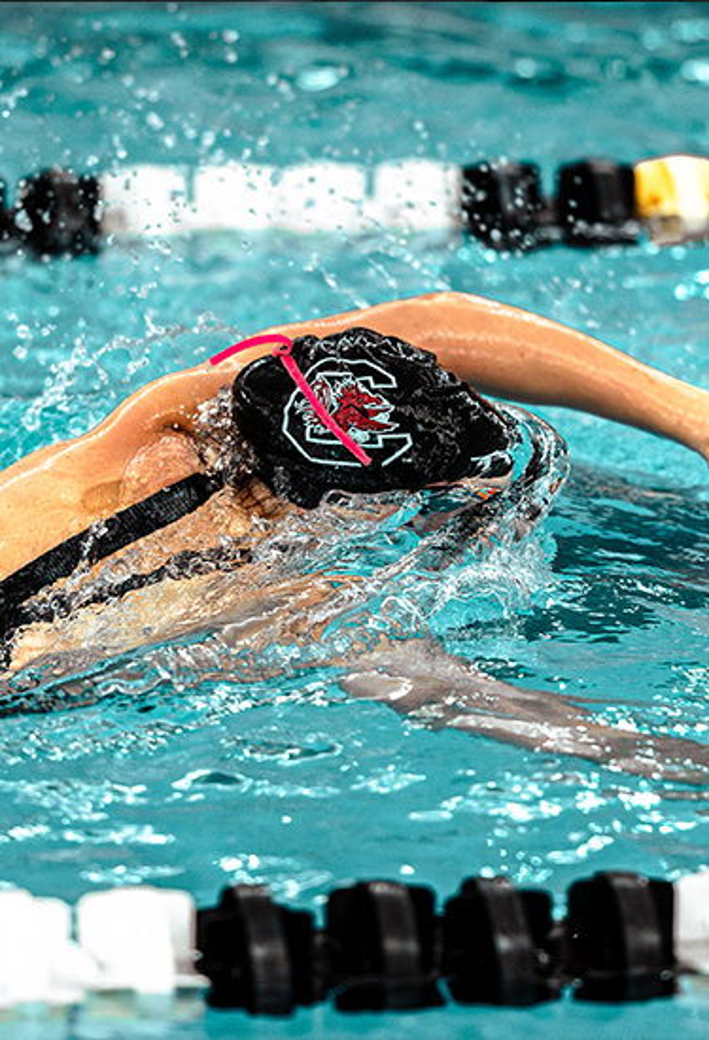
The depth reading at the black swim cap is 1.36 meters.
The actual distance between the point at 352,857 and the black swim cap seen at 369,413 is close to 0.34 meters.
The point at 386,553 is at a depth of 1.51 meters.
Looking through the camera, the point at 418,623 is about 1.48 meters away.
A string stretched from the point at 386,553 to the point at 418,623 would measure 0.07 meters.
